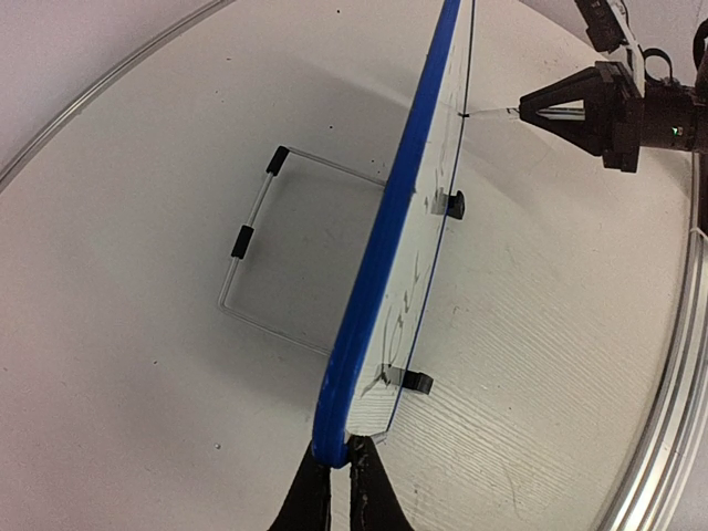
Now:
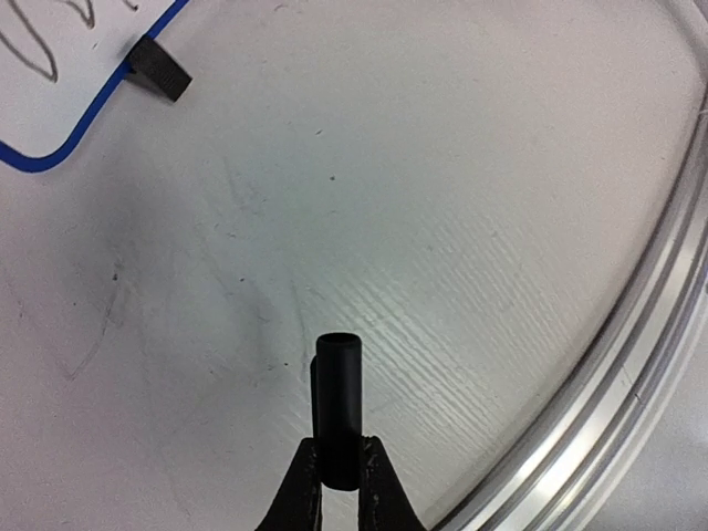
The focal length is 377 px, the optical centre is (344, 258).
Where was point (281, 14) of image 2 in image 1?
[459, 313]
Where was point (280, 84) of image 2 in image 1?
[473, 363]
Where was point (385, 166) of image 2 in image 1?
[531, 390]
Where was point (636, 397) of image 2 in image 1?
[676, 452]
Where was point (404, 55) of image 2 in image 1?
[526, 319]
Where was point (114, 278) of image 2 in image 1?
[415, 490]
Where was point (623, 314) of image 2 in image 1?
[658, 411]
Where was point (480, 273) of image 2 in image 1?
[581, 424]
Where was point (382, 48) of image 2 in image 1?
[514, 319]
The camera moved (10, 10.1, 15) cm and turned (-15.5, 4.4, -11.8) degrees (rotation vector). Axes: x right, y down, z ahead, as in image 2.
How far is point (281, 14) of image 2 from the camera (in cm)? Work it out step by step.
Same point in image 1: (459, 313)
Lens distortion: too large to triangulate
Depth ≈ 16.0 cm
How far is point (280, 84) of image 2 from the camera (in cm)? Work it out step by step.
Same point in image 1: (473, 363)
Lens distortion: too large to triangulate
Depth ≈ 15.8 cm
